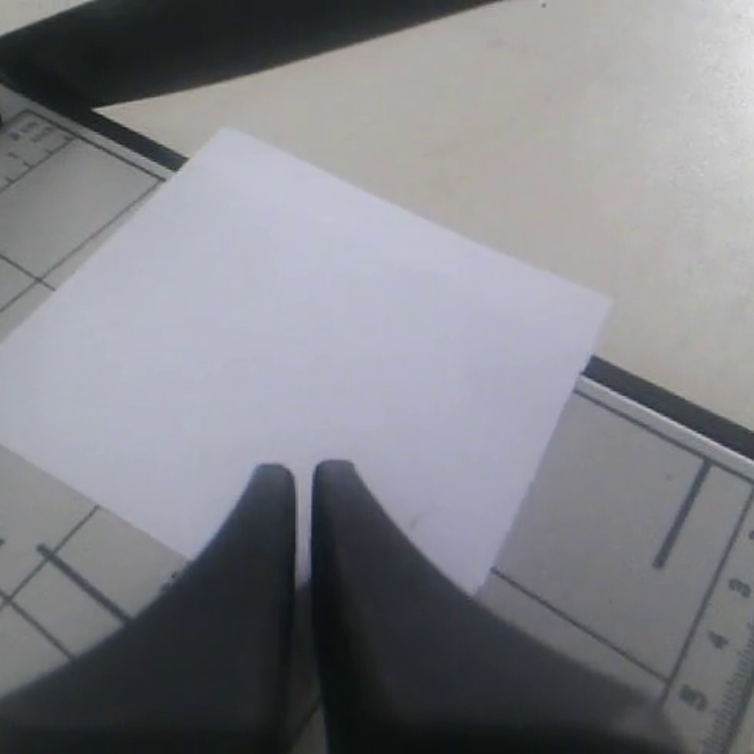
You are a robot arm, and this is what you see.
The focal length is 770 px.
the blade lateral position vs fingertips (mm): left 24
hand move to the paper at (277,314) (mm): left 8, then up 16, then forward 66
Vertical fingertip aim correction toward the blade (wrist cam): up
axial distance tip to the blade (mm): 77
